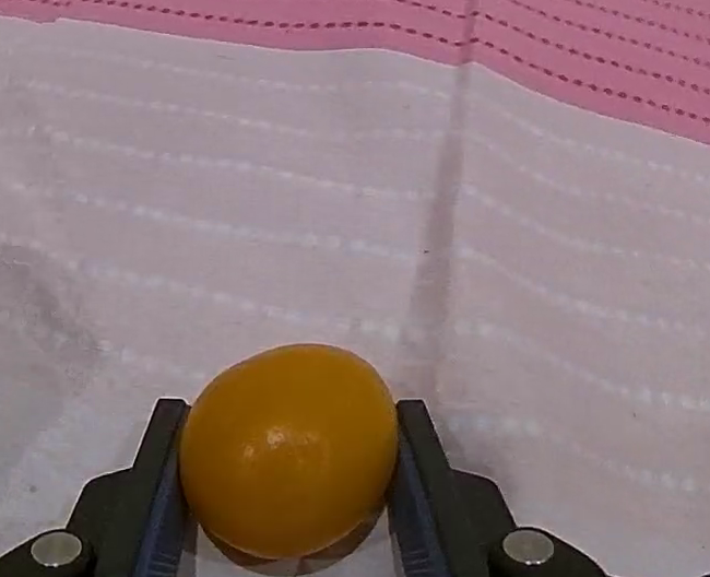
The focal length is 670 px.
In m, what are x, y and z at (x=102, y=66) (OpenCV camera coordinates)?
(-0.079, -0.070, 0.193)

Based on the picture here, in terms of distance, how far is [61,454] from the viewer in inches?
4.75

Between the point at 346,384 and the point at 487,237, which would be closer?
the point at 346,384

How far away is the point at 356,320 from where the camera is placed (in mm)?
143

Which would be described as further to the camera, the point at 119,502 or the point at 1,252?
the point at 1,252

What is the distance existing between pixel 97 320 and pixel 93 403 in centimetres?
2.1

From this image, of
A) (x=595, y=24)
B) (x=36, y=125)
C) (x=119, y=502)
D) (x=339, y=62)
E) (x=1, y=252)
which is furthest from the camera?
(x=595, y=24)

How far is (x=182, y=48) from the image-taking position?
0.657 feet

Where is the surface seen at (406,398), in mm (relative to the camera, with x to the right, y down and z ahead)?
(10, 22, 131)

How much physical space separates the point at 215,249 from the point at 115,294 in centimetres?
2.6

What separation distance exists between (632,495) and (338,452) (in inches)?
2.54

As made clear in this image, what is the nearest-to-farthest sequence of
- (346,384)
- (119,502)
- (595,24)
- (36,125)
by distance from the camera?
(119,502) → (346,384) → (36,125) → (595,24)

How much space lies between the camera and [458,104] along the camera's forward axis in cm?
18.8

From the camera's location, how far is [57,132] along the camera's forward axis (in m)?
0.174

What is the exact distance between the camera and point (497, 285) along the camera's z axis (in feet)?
0.491

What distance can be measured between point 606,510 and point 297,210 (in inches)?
3.86

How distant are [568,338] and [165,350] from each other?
0.286 feet

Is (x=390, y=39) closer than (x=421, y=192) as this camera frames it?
No

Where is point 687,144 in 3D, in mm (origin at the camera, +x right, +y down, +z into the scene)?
(106, -43, 190)

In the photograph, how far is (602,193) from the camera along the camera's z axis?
173 millimetres

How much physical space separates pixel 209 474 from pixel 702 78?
215mm

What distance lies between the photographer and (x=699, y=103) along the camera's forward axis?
20.5 cm

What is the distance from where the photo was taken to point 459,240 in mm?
157
